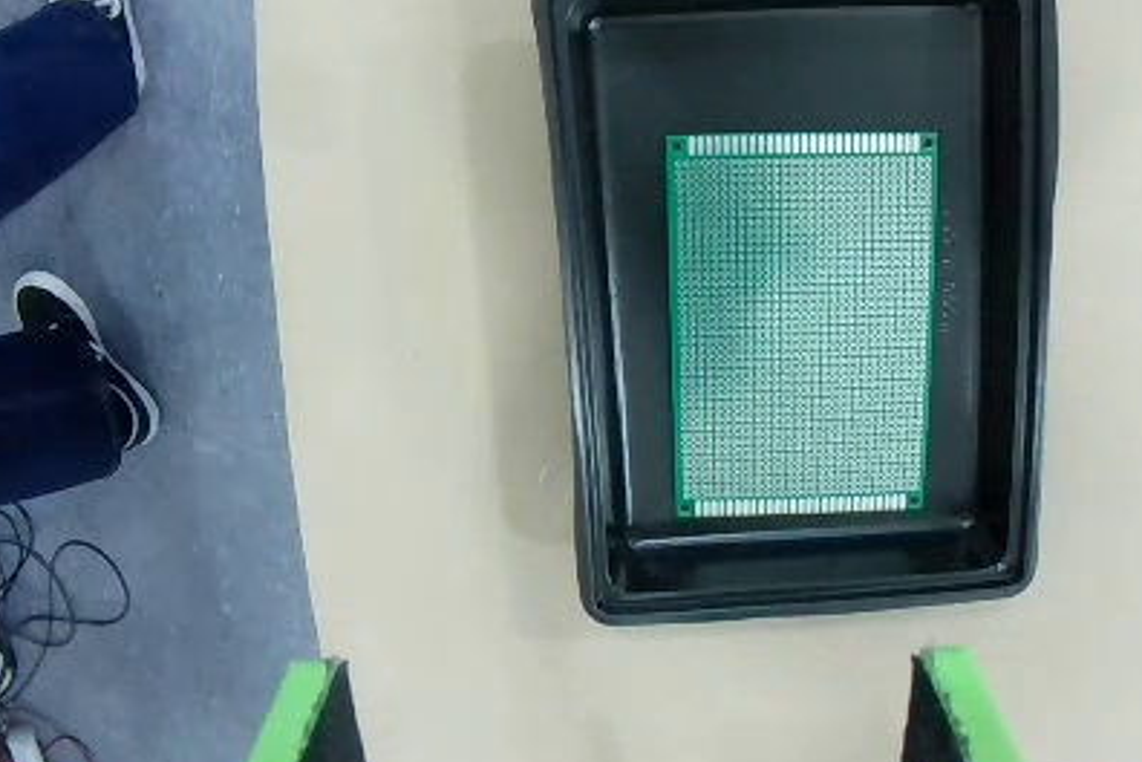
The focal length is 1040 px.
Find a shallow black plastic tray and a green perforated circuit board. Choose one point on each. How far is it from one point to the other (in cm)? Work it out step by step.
Shallow black plastic tray: pixel (826, 38), depth ≈ 28.4 cm
Green perforated circuit board: pixel (800, 229), depth ≈ 30.1 cm
Difference in the image plane ≈ 5.4 cm
Depth difference = 30.1 - 28.4 = 1.7 cm
Straight-line distance = √(difference in the image plane² + depth difference²) = √(5.4² + 1.7²) = 5.7 cm
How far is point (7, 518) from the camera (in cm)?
132.8
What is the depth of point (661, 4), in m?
0.28
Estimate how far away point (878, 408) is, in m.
0.32
